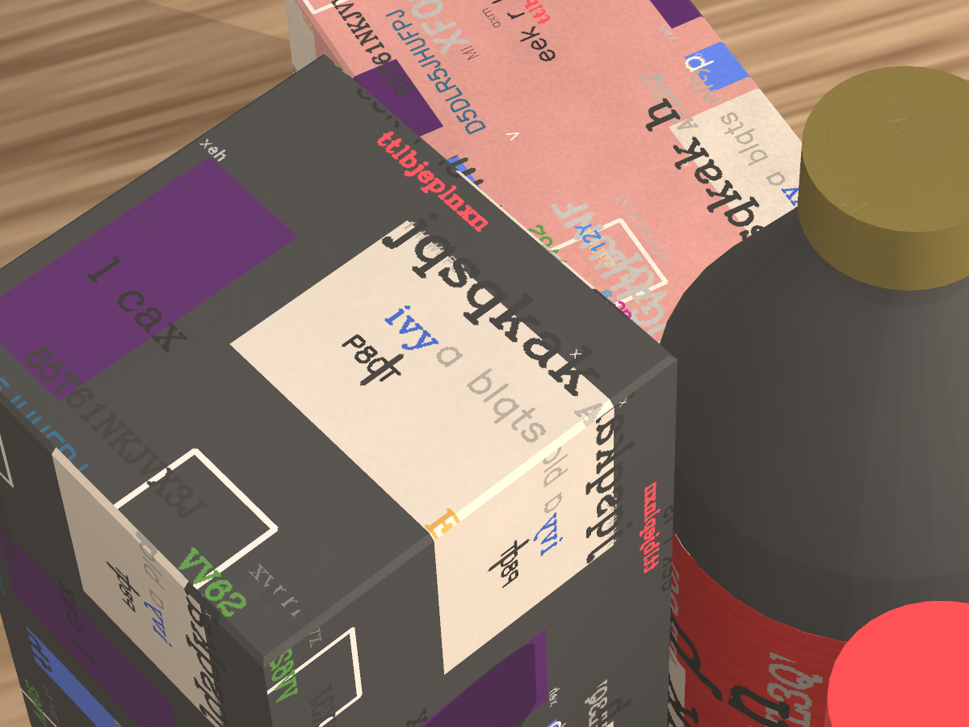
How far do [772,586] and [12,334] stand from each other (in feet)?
0.427

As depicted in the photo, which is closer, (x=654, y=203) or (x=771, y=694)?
(x=771, y=694)

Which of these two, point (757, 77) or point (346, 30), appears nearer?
point (346, 30)

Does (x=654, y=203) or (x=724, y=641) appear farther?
(x=654, y=203)

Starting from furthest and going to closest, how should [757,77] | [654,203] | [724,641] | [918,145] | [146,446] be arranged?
[757,77] > [654,203] > [724,641] > [918,145] > [146,446]

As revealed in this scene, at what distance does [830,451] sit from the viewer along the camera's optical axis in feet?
1.587

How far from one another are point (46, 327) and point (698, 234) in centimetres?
18.8

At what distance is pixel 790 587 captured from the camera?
0.498 metres

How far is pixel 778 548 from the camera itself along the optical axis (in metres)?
0.492

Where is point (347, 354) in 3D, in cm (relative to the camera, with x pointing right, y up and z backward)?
(-1.7, 0.1, -42.7)

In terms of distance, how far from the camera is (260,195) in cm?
44.3

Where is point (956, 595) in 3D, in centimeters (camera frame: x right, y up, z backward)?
(7.0, -3.4, -49.5)

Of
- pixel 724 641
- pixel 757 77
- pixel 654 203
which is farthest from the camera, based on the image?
pixel 757 77

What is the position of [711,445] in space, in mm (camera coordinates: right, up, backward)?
(34, -12, -496)

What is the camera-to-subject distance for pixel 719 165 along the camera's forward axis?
1.973 feet

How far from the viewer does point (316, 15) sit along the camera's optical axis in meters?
0.626

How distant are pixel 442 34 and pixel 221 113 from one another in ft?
0.346

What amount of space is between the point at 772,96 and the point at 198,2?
128 mm

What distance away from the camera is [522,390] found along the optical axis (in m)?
0.423

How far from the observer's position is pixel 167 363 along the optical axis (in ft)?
1.400

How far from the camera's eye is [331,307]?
1.415 feet

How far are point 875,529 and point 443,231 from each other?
0.089m

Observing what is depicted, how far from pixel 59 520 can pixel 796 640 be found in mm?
128
